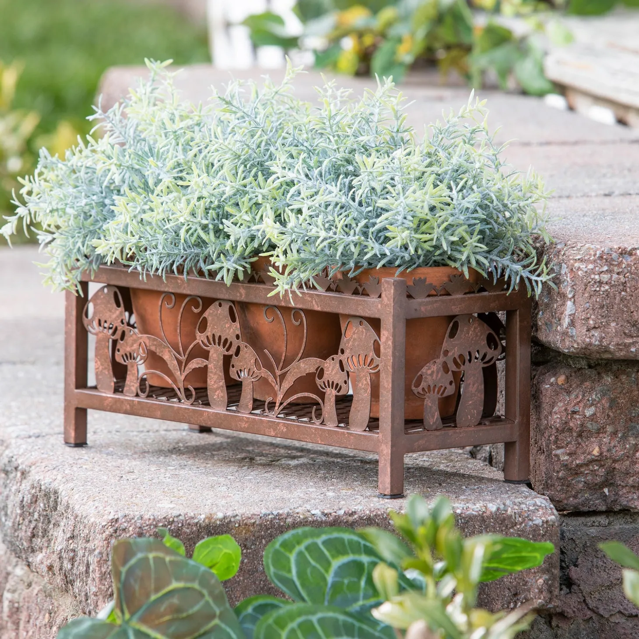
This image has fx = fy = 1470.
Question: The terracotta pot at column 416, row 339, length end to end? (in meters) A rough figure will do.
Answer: Roughly 0.13 meters at its longest.

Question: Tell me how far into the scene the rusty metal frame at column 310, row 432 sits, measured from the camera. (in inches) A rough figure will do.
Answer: Depth: 50 inches.

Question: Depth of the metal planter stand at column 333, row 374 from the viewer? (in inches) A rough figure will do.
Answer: The depth is 50 inches.

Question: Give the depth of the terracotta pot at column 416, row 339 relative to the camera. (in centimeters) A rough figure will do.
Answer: 126 centimeters or so.

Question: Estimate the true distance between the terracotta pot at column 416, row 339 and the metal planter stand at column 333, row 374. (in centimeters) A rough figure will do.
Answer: 8 centimeters or so.

